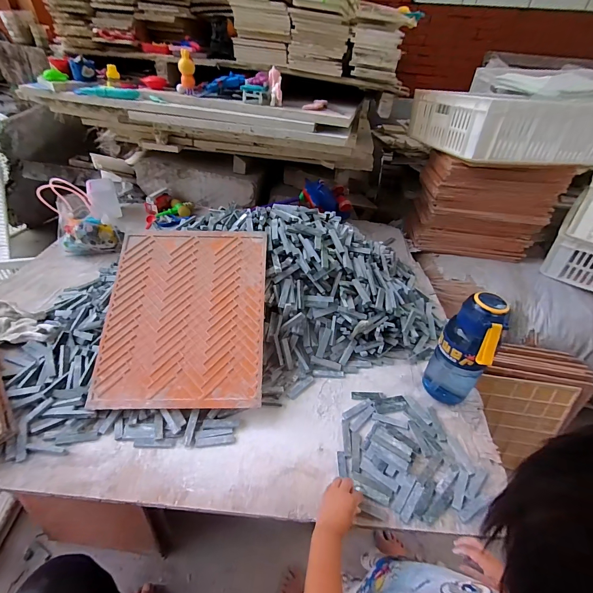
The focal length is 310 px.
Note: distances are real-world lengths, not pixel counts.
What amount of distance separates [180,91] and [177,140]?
226 mm

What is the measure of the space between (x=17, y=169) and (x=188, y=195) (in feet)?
2.290

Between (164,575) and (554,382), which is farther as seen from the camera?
(554,382)

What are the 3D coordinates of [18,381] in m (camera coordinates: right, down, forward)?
(-0.538, 0.164, 0.604)

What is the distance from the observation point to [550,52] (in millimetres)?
1747

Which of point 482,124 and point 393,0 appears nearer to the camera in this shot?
point 482,124

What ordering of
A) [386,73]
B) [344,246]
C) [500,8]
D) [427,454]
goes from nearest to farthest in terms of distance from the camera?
1. [427,454]
2. [344,246]
3. [386,73]
4. [500,8]

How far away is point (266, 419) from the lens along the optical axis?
0.581 metres

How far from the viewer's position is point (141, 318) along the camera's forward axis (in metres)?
0.622

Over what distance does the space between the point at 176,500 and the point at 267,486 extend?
5.61 inches

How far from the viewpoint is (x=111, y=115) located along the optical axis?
91.2 cm

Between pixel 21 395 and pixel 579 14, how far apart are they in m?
2.759

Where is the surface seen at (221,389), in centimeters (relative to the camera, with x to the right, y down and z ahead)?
(-13.7, 17.0, 57.3)

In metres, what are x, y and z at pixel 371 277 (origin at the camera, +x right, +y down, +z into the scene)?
(0.172, -0.044, 0.718)

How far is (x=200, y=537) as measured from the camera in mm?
828

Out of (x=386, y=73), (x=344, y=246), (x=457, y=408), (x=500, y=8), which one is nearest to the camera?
(x=457, y=408)

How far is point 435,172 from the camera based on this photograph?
3.290 feet

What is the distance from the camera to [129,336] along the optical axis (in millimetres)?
606

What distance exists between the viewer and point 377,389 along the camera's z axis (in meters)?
0.632

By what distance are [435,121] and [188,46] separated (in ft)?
2.419

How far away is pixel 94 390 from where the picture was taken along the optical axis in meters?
0.565

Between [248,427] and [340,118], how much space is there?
75.7 centimetres
